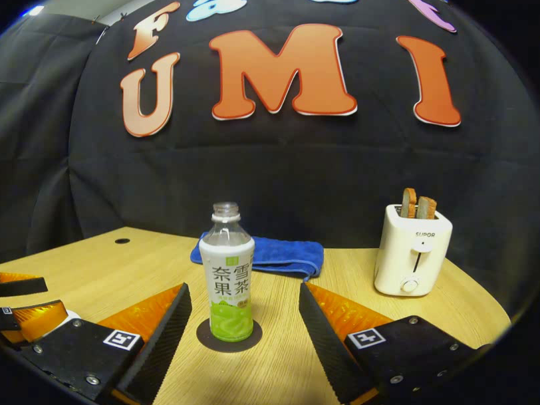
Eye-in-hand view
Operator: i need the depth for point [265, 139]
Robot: around 48.2 cm
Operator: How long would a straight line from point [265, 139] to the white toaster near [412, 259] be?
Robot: around 41.4 cm
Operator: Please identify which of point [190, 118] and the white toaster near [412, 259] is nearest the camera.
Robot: the white toaster near [412, 259]
